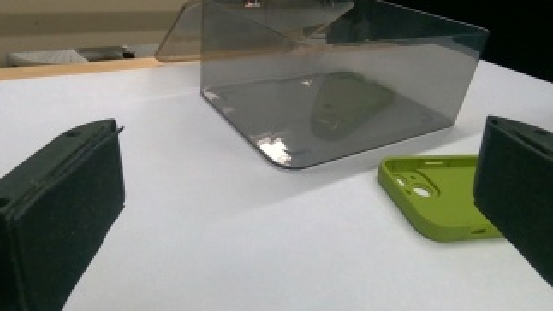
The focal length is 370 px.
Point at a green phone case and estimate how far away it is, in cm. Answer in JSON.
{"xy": [425, 181], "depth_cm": 27.7}
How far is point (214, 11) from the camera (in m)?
0.321
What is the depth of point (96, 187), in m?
0.078
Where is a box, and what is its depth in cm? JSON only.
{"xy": [338, 72], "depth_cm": 25.4}
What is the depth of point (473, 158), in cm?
30.2
